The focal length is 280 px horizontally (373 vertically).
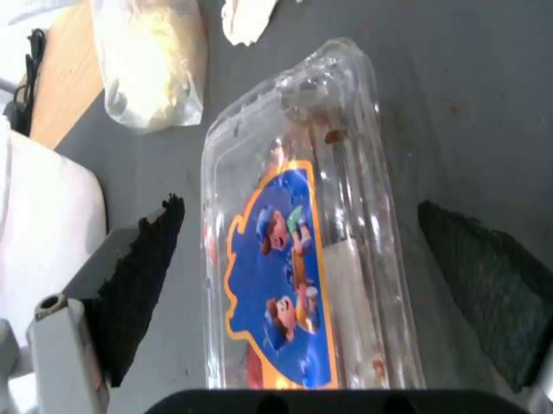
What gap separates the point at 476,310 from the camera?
0.282 ft

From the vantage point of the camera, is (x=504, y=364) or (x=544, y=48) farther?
(x=544, y=48)

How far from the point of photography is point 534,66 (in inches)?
4.24

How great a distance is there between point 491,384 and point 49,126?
2.057 ft

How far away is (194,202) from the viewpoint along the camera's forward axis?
0.208 metres

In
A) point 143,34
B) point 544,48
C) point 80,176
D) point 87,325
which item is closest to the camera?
point 87,325

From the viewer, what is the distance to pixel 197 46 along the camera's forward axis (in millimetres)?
217

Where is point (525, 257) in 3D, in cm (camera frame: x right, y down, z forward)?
(7.1, 1.1, 7.8)

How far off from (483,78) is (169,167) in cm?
20.9

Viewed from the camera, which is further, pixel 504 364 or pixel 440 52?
pixel 440 52

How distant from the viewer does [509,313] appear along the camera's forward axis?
0.247 feet

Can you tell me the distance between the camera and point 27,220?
23.3 centimetres

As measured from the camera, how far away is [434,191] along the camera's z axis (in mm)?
122

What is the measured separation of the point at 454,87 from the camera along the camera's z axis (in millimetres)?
122

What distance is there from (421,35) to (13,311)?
0.314 metres

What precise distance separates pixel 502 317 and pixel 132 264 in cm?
10.7

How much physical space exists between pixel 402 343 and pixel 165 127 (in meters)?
0.208

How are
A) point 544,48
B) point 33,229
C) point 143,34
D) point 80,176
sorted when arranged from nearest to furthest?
point 544,48, point 143,34, point 33,229, point 80,176

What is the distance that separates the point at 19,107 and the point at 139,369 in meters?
0.631

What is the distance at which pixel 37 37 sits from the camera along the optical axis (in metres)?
0.585

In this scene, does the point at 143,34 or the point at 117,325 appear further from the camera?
the point at 143,34

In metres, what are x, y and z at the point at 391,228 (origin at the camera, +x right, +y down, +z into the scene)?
(0.054, 0.007, 0.129)

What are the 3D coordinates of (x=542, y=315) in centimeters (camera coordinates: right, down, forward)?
(6.5, 2.0, 6.7)
